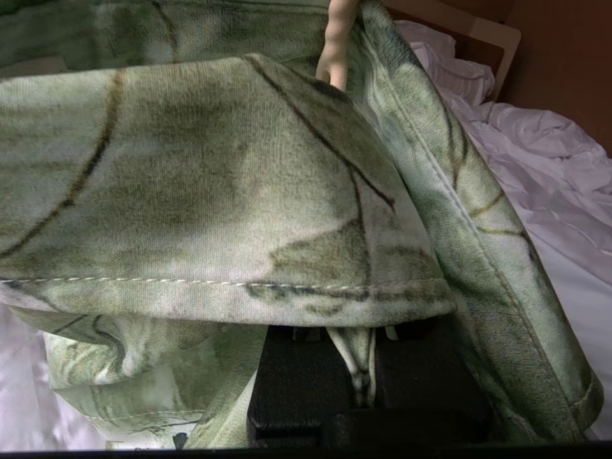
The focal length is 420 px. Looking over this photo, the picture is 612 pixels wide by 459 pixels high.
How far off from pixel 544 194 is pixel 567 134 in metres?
0.306

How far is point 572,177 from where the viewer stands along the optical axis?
1.284 m

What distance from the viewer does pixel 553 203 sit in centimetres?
116.8

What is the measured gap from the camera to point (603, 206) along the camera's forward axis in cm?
119.7

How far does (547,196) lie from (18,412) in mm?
1302

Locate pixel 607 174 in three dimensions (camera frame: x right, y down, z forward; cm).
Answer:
(89.4, -16.3, 121.8)

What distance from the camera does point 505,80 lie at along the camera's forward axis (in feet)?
6.114

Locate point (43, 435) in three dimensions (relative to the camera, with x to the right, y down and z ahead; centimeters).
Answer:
(-25.2, 19.7, 37.9)

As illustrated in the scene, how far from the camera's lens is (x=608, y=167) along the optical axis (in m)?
1.222

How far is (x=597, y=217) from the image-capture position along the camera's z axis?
1145 millimetres

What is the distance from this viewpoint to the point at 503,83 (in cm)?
188.1

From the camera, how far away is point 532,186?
1.220 meters

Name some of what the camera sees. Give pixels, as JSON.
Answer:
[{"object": "shirt", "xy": [177, 192]}, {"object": "hanger", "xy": [336, 45]}]
